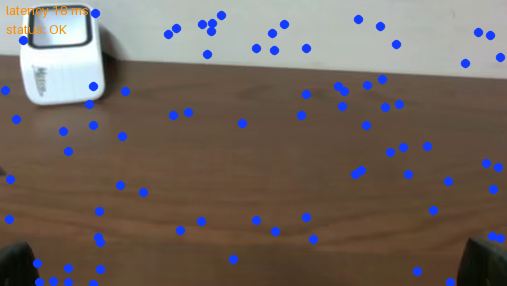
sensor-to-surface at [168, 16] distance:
56.2 centimeters.
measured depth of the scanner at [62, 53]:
45.4 centimeters.
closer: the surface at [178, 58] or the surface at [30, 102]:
The surface at [30, 102].
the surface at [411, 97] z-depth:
55.7 centimeters.
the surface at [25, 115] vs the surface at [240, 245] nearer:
The surface at [240, 245].
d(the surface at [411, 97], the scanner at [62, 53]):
43.6 centimeters.
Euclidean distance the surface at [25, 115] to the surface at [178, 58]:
22.1 centimeters.
